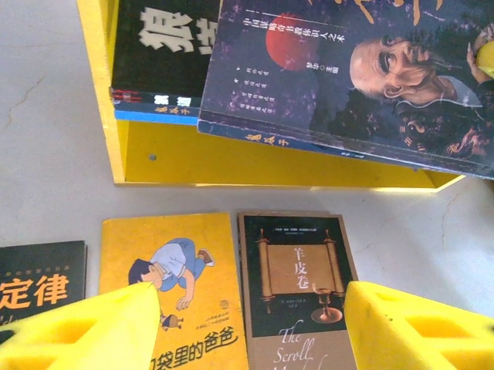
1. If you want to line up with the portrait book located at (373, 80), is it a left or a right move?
right
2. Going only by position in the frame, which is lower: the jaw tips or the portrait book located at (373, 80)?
the jaw tips
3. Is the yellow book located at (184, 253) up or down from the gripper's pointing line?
down
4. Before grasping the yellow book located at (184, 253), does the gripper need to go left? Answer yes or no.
yes
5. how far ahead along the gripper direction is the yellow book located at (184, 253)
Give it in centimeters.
20.1 cm
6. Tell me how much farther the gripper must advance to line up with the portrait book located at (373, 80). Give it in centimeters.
14.3 cm
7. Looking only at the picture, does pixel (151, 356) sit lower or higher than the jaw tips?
lower
